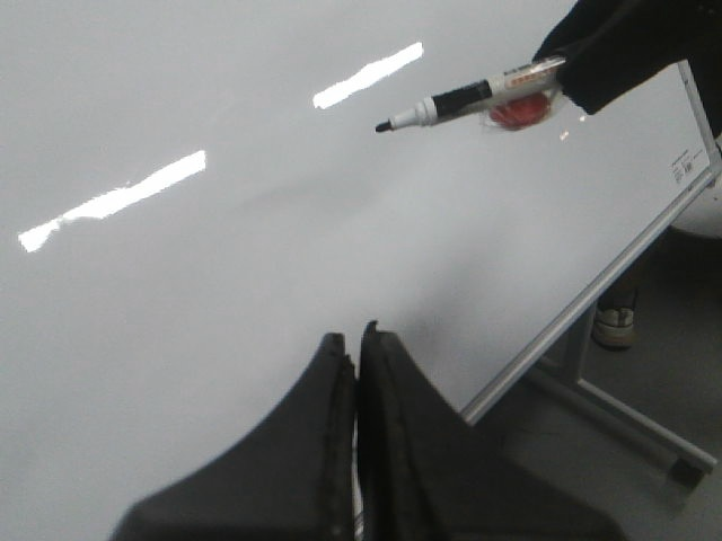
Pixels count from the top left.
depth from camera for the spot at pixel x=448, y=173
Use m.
0.476 m
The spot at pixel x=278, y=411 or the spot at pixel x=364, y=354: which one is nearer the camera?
the spot at pixel x=278, y=411
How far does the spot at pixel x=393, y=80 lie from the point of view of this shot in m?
0.451 m
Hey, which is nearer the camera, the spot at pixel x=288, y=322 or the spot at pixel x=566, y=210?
the spot at pixel x=288, y=322
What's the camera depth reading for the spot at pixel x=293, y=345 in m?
0.397 m
